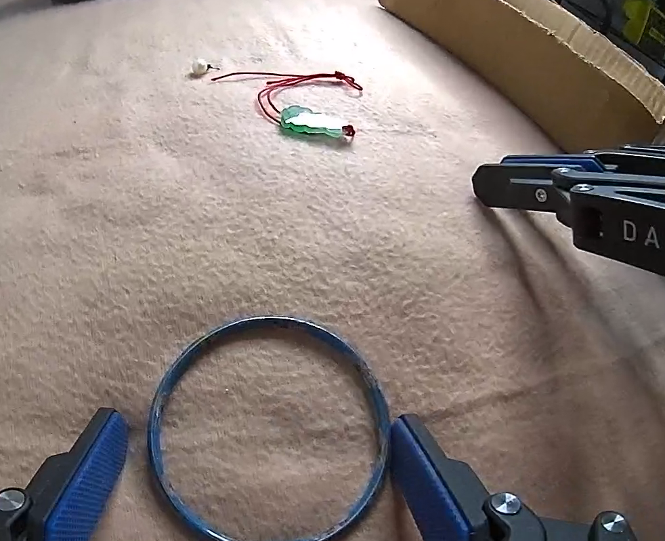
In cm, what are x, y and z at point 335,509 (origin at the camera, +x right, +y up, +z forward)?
(0.3, -6.5, 10.1)

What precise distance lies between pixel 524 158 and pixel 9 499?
0.718 feet

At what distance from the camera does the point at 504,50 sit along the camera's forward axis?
0.775 feet

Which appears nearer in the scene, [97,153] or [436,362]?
[436,362]

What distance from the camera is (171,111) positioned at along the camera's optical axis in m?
0.178

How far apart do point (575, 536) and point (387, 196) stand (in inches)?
5.43

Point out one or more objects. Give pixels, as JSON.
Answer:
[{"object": "blue bangle", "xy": [269, 434]}]

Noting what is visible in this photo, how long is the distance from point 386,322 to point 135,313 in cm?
8.1

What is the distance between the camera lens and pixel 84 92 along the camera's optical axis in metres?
0.180

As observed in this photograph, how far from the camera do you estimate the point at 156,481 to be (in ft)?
0.310

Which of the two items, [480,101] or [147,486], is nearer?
[147,486]

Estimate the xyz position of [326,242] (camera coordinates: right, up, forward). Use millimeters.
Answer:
(-2, 10, 150)

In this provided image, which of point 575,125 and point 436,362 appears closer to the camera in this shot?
point 436,362

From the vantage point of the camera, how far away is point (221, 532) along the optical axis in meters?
0.091

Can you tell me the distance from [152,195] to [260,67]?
114 millimetres

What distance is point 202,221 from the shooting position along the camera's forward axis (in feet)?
0.473

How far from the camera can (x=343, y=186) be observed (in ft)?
0.551

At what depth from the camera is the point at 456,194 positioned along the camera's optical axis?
0.181m
